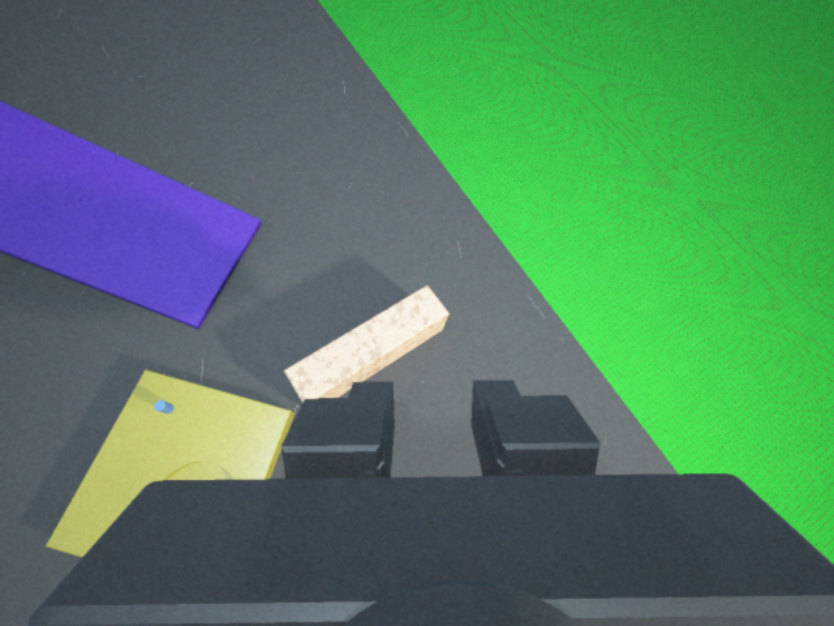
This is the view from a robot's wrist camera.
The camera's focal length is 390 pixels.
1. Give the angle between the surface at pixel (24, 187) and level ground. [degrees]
Approx. 14°
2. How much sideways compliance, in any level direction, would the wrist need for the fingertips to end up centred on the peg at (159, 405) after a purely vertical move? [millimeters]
Approx. 117 mm
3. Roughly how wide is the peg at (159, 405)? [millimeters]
Approx. 5 mm
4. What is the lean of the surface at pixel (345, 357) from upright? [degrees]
Approx. 90°
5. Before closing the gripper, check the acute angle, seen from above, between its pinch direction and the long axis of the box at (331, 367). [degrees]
Approx. 34°
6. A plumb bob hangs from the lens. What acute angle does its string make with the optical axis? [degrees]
Approx. 24°
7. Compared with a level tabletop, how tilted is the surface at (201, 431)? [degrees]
Approx. 0°
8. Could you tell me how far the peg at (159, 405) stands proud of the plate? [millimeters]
Approx. 8 mm
